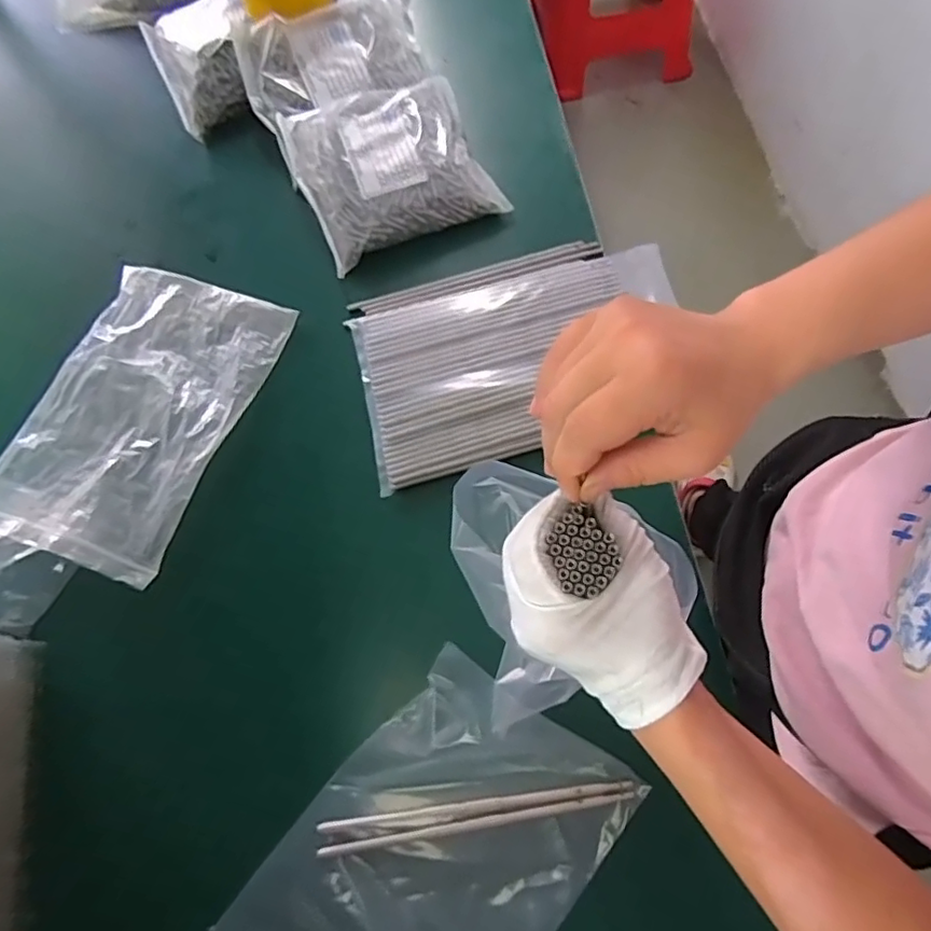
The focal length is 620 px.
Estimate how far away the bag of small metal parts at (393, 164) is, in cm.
65.4
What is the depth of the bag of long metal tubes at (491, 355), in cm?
60.6
